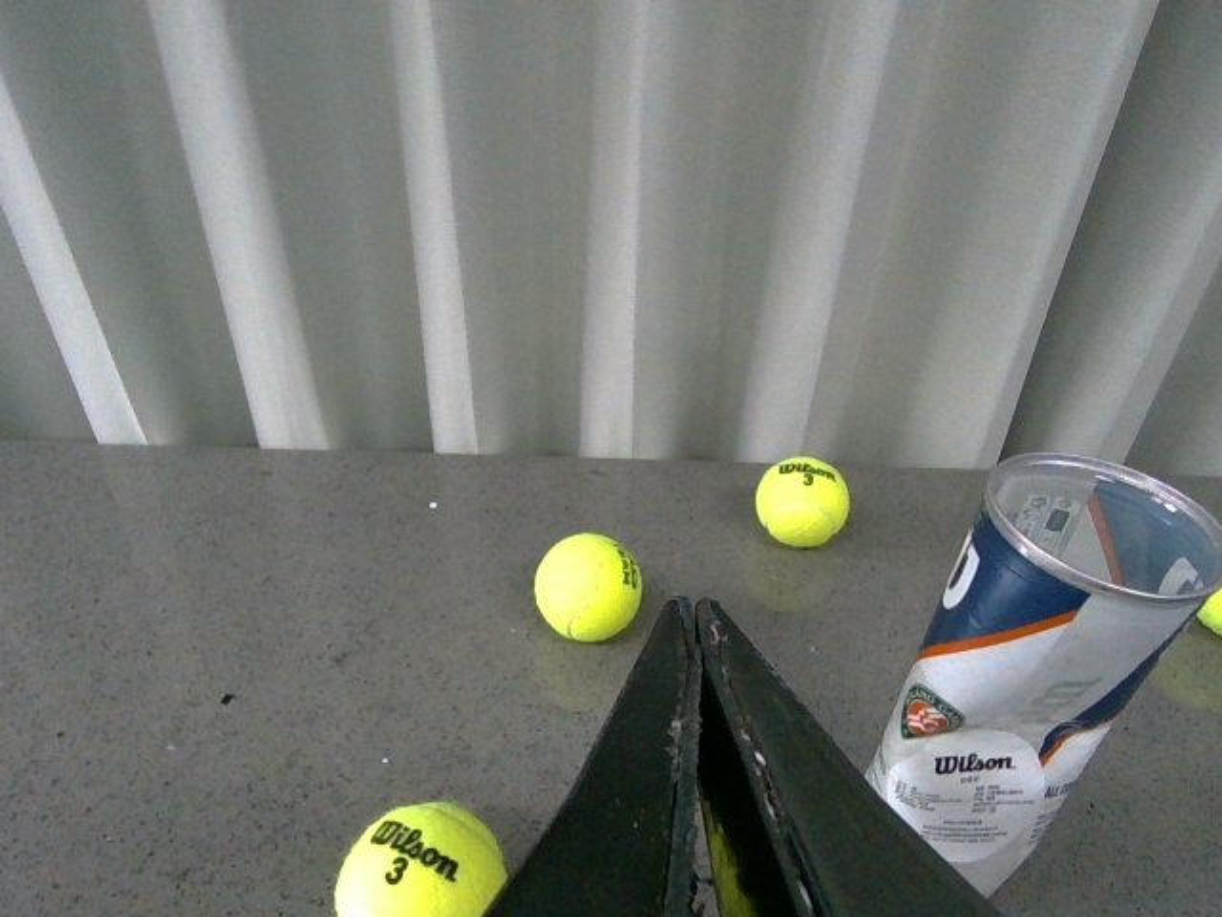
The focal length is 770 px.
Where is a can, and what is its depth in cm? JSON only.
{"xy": [1089, 639], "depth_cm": 23.9}
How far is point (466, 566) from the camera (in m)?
0.547
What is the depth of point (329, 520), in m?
0.587
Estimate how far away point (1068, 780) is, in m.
0.302
